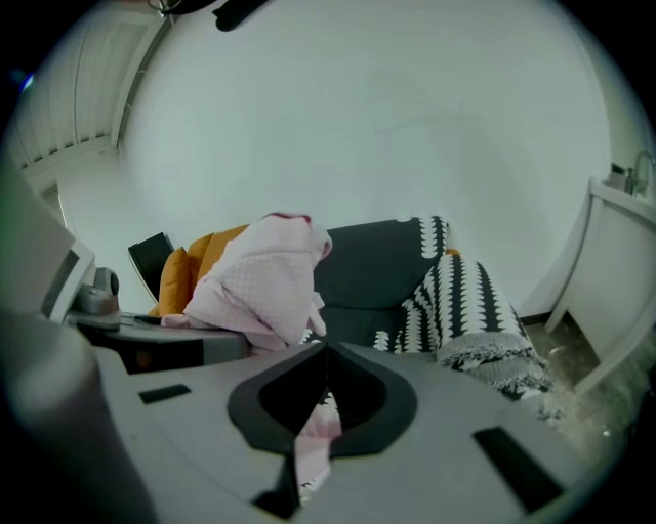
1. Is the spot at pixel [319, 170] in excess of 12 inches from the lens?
yes
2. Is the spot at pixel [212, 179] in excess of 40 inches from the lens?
no
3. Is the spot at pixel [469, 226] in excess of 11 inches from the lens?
yes
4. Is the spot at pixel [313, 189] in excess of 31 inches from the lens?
no
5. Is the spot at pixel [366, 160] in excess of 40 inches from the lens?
no
